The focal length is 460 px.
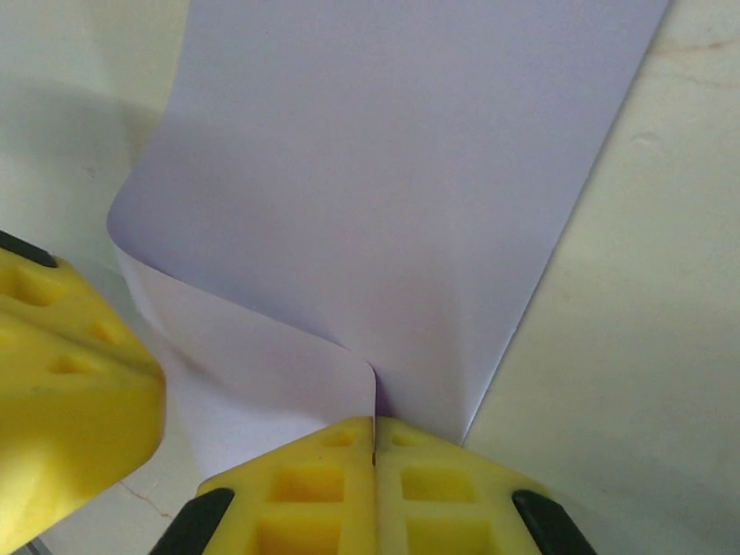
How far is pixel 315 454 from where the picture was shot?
0.243ft

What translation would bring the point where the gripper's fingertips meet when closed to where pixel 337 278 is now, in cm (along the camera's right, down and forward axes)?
(-0.8, -3.4, 0.2)

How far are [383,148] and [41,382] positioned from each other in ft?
0.219

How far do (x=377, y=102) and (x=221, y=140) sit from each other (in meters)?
0.044

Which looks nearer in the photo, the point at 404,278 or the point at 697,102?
the point at 697,102

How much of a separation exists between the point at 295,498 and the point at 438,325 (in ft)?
0.127

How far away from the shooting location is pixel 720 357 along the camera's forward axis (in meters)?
0.063

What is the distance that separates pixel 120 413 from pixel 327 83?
71 mm

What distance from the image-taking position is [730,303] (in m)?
0.062

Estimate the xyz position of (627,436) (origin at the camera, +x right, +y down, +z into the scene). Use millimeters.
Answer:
(41, 25, 71)

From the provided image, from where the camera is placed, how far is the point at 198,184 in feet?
0.378

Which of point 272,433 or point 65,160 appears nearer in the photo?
point 272,433

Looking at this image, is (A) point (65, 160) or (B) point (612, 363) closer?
(B) point (612, 363)

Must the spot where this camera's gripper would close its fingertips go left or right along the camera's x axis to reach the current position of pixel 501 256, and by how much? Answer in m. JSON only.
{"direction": "right", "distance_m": 0.021}

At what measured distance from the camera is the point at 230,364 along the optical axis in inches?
4.65

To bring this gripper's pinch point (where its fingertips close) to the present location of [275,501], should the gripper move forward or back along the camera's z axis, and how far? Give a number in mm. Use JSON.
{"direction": "back", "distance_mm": 27}

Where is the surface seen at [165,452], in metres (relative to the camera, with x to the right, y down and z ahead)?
(-0.062, 0.054, 0.140)

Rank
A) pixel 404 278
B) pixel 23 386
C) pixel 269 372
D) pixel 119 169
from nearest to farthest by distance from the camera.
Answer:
pixel 23 386
pixel 404 278
pixel 269 372
pixel 119 169

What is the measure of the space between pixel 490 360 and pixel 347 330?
0.031m

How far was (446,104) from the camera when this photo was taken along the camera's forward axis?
0.259 ft

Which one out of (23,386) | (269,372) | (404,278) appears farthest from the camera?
(269,372)

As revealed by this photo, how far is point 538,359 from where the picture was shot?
77 millimetres

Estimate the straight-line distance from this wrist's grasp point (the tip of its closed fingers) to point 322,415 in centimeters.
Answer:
1.6

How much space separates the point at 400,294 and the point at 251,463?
0.131 ft

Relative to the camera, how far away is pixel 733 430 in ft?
0.209

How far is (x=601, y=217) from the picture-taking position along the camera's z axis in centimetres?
6.9

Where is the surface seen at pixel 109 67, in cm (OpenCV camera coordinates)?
(-7.4, -6.0, 12.8)
